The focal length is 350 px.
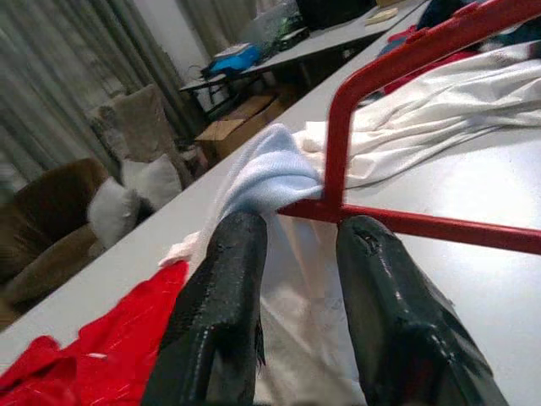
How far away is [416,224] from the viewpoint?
96mm

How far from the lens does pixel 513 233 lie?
0.286ft

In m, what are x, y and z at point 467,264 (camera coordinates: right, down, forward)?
(0.161, 0.049, 0.280)

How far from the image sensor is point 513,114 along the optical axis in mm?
388

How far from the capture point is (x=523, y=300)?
0.24 m

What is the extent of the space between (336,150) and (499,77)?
40.2cm

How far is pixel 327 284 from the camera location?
0.383 ft

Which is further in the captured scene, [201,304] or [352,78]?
[352,78]

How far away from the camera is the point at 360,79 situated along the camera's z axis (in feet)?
0.29

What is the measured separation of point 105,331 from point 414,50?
38.3cm

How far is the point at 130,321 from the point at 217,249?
326 mm

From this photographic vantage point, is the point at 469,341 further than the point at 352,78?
No

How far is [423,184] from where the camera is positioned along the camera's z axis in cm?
38.4

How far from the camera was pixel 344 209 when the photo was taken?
0.340ft

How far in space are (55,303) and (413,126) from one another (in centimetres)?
59.7

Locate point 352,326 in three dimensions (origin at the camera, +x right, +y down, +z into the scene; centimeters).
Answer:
(1.9, 2.9, 8.2)

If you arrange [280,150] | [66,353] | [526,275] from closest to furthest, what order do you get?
1. [280,150]
2. [526,275]
3. [66,353]

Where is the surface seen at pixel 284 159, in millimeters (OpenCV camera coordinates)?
(4, -14, 109)

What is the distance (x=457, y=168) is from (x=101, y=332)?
42.0 cm

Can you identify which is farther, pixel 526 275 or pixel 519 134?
pixel 519 134

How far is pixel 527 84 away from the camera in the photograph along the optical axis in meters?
0.38

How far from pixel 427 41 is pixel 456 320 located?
0.06 meters

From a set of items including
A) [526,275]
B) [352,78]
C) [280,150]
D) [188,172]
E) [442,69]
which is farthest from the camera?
[188,172]
